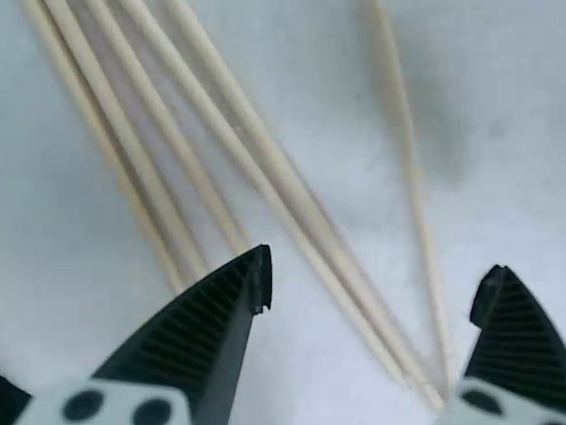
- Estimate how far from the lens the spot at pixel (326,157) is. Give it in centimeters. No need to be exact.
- 13 cm.
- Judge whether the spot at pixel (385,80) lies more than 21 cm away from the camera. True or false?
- False.
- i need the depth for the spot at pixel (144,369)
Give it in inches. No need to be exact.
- 3 in.
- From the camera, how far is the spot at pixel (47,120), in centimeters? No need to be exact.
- 14 cm.
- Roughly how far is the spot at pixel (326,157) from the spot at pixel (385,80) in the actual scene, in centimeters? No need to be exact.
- 3 cm.
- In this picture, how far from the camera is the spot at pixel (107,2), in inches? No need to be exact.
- 5 in.
